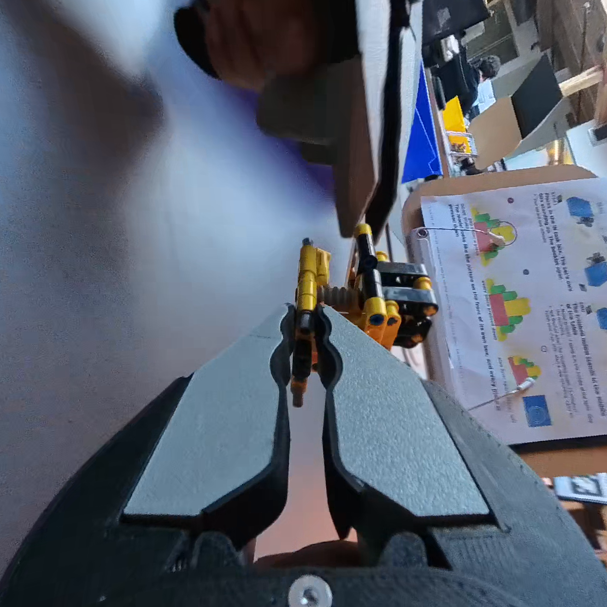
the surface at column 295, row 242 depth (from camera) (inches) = 13
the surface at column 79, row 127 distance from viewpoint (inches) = 7
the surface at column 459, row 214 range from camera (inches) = 17
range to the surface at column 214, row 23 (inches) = 8
